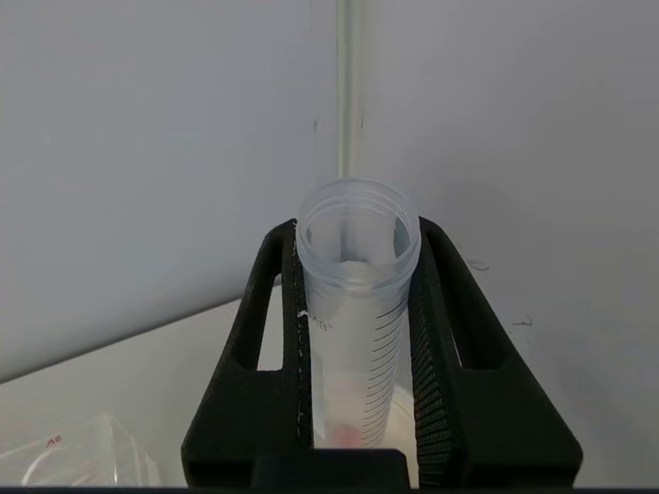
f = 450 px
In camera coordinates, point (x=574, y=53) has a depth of 144 millimeters.
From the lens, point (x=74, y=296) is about 300 millimeters away.
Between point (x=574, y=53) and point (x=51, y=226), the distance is 276 millimeters.
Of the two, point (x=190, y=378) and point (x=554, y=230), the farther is point (x=190, y=378).
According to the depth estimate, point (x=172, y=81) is 241 millimeters from the camera.
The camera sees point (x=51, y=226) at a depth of 262 millimeters.
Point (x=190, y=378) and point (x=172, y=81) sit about 191 millimeters from each other.
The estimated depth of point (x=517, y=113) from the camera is 173 millimeters.
